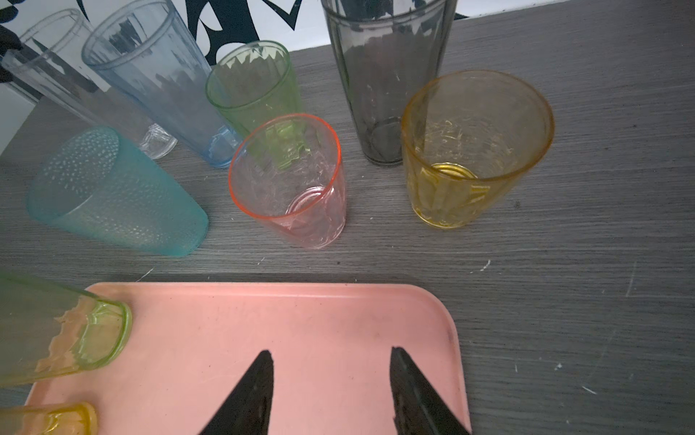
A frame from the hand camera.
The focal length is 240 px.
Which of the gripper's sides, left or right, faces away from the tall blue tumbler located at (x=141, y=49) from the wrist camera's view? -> Right
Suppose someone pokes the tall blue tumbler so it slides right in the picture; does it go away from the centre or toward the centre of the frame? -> Toward the centre
